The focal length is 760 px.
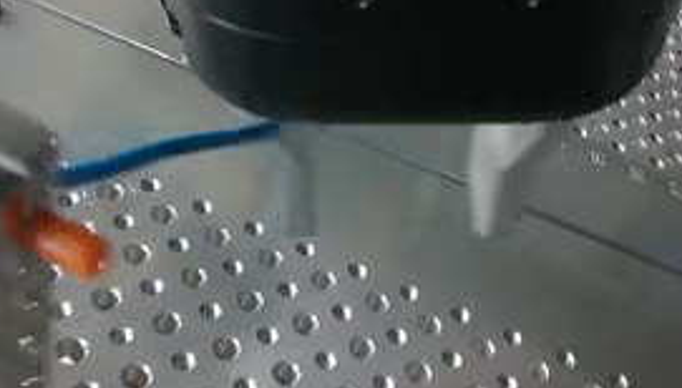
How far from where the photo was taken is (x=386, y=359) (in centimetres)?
25.2

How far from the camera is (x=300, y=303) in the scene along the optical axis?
0.26 meters

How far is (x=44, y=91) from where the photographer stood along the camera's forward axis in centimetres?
29.0

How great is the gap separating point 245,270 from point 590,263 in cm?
14.3

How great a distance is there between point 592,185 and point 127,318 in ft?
0.71

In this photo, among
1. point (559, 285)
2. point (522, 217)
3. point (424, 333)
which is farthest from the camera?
point (522, 217)

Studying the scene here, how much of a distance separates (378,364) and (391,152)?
0.11 m

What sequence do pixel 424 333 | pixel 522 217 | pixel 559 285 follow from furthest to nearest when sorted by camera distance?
pixel 522 217
pixel 559 285
pixel 424 333

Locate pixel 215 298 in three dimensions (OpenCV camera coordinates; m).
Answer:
(-0.041, 0.034, 0.250)

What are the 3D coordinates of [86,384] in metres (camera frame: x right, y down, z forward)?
(-0.072, 0.054, 0.218)

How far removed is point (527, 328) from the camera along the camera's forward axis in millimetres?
278

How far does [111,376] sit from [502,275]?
0.15m

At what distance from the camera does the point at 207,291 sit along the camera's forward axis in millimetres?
251

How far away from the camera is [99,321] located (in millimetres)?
232

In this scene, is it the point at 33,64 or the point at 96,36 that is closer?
the point at 33,64

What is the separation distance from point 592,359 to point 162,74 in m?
0.20

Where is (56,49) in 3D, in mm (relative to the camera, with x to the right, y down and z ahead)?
(-115, -58, 308)

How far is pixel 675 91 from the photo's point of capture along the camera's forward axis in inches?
16.77

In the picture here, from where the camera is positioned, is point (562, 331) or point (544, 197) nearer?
point (562, 331)

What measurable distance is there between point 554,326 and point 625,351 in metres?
0.03

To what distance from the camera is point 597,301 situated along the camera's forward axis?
0.30 meters

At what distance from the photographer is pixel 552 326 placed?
282 mm

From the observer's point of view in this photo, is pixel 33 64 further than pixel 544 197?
No
